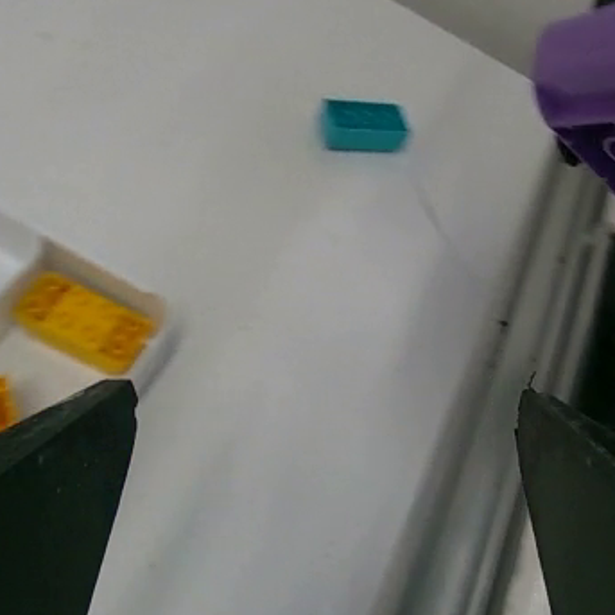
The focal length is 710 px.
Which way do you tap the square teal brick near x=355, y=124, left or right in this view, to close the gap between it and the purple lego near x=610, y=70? Right
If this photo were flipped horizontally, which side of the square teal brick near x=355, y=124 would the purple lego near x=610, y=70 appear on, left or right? Left
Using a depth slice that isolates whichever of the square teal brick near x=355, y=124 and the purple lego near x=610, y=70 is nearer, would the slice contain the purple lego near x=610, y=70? Yes
